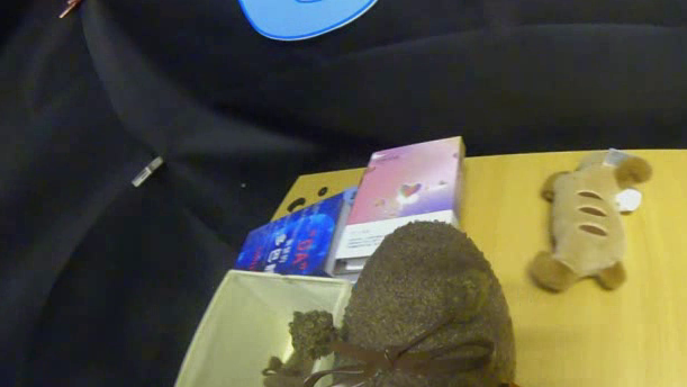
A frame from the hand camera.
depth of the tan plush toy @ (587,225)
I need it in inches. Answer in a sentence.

The camera is 14.0 inches from the tan plush toy @ (587,225).

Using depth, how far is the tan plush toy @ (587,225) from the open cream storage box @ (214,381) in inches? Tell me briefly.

Straight line: 20.1 inches.

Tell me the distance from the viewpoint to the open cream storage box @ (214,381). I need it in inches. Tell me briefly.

Roughly 15.2 inches.

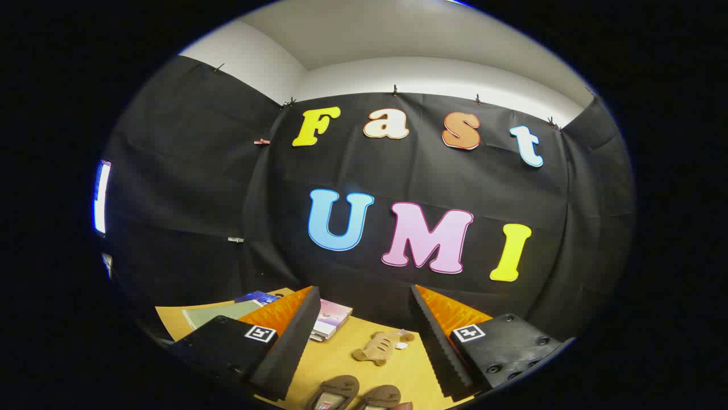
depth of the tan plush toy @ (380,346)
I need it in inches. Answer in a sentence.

The camera is 17.0 inches from the tan plush toy @ (380,346).

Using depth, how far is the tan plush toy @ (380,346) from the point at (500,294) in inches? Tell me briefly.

Straight line: 22.1 inches.

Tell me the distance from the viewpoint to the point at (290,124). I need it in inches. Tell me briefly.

Roughly 44.7 inches.

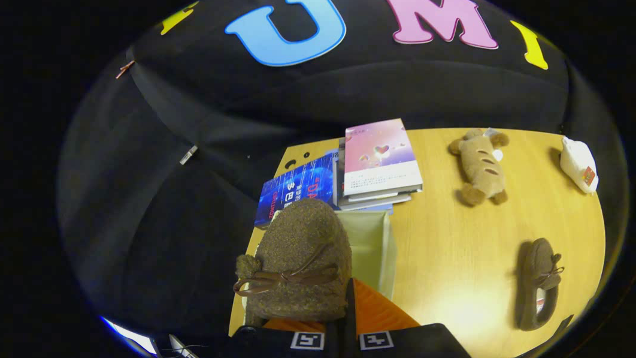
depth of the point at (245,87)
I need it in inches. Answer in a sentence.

The camera is 22.8 inches from the point at (245,87).

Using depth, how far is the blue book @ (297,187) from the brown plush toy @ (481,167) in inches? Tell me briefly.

Straight line: 17.7 inches.

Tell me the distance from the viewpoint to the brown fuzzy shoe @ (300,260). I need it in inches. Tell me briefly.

Roughly 4.5 inches.

